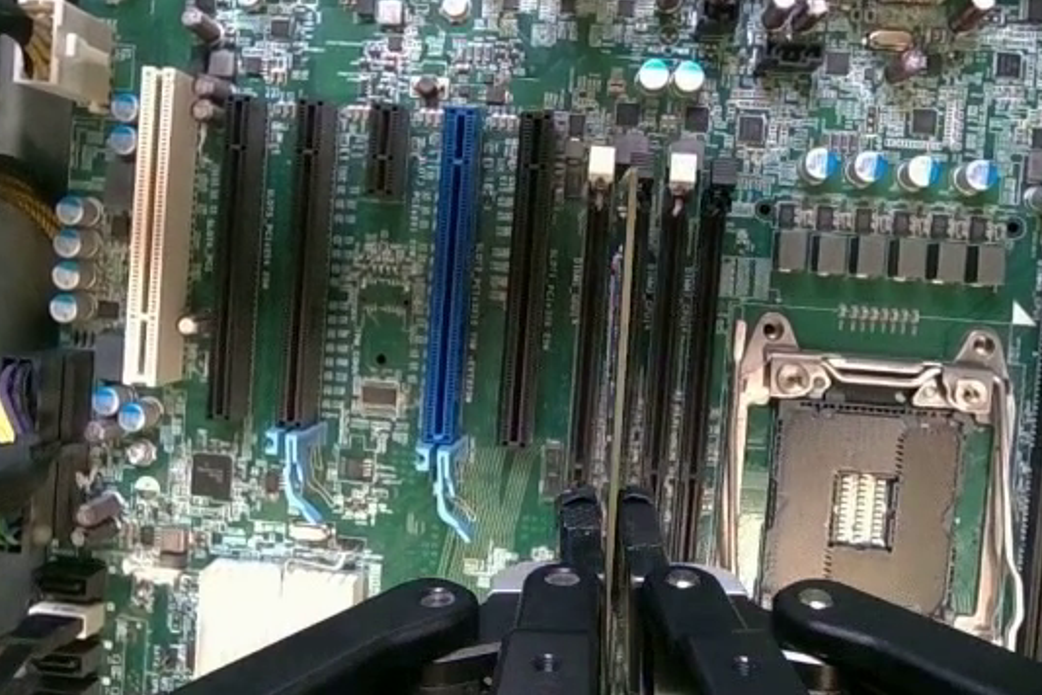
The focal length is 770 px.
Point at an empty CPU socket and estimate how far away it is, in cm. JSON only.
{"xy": [865, 500], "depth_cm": 20.7}
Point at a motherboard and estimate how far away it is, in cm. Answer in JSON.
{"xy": [369, 274], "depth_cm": 21.7}
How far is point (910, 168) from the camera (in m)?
0.199
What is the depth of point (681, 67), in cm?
20.2
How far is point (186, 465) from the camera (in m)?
0.222
